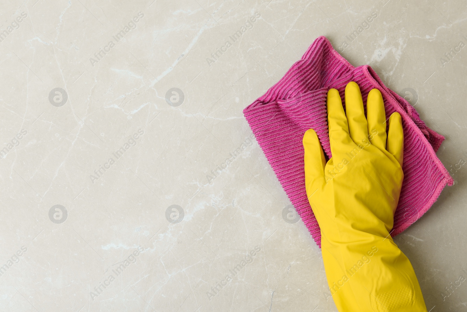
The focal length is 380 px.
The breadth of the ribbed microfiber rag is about 255 mm.
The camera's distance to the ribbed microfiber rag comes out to 480 mm.
